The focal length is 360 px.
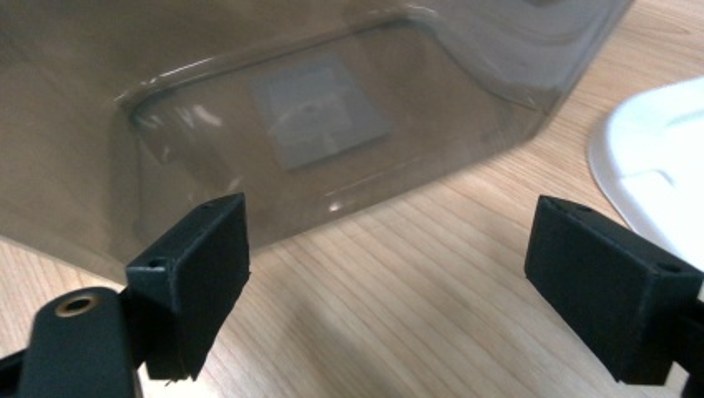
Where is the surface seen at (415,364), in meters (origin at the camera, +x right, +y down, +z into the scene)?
(0.020, 0.051, 0.111)

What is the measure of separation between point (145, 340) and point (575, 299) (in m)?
0.088

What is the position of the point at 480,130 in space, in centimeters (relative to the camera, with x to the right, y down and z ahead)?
(5.8, -3.1, 16.3)

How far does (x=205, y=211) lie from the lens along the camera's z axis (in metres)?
0.084

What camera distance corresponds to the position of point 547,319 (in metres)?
0.116

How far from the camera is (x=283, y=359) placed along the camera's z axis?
4.51 inches

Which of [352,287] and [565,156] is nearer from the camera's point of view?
[352,287]

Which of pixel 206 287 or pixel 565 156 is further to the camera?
pixel 565 156

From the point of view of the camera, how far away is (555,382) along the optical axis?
10.6 cm

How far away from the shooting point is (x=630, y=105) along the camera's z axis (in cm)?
14.9

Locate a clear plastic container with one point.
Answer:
(289, 106)

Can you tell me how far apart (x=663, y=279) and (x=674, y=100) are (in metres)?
0.132

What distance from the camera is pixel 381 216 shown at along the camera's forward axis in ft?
0.466

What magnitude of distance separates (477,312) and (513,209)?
45mm

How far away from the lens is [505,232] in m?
0.134

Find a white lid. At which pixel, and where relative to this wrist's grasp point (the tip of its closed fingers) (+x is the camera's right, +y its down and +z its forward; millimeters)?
(655, 156), offset (106, -22, 23)

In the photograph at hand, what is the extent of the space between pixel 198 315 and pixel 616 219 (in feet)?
0.475

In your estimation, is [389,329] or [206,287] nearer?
[206,287]

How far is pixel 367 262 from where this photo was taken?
13.1 cm
